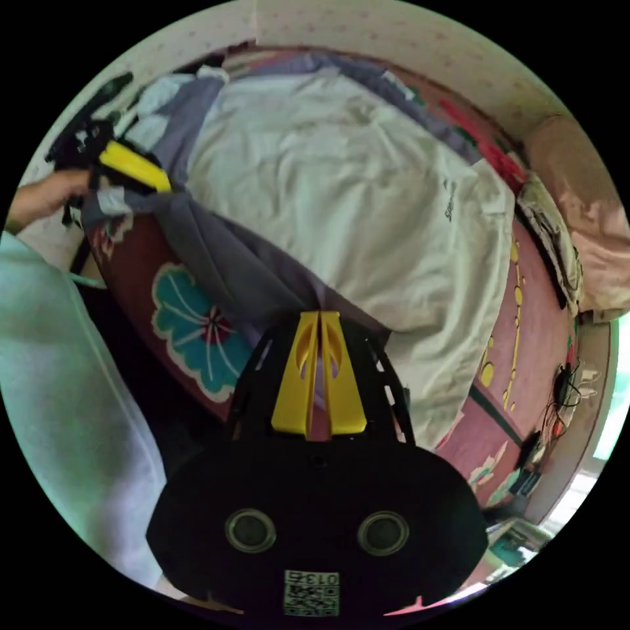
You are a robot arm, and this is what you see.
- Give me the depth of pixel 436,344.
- 16.6 cm.
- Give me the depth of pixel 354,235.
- 16.7 cm.
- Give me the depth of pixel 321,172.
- 16.3 cm.
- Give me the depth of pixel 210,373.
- 17.5 cm.
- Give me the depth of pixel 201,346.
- 17.4 cm.
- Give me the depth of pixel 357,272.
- 16.8 cm.
